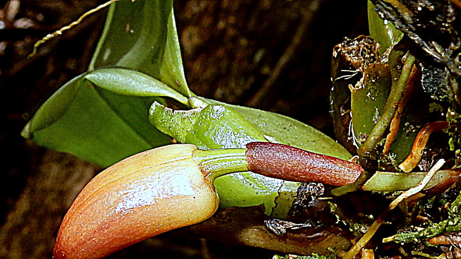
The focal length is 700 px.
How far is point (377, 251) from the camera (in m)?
0.109
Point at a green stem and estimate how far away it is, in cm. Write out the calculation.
Position in the image: (389, 107)
Opposite edges: (366, 154), (414, 55)
Size in pixels = √((414 - 366)² + (154 - 55)²) = 110 px
Real size ≈ 1.6 cm
Distance = focal length × real size / size in pixels = 700 × 1.6 / 110 = 10.2 cm
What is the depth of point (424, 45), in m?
0.094
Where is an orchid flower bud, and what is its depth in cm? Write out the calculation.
Position in the image: (142, 201)
Opposite edges: (55, 245), (243, 149)
Size in pixels = √((243 - 55)² + (245 - 149)²) = 211 px
Real size ≈ 2.9 cm
Distance = focal length × real size / size in pixels = 700 × 2.9 / 211 = 9.6 cm
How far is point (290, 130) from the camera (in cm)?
12.0
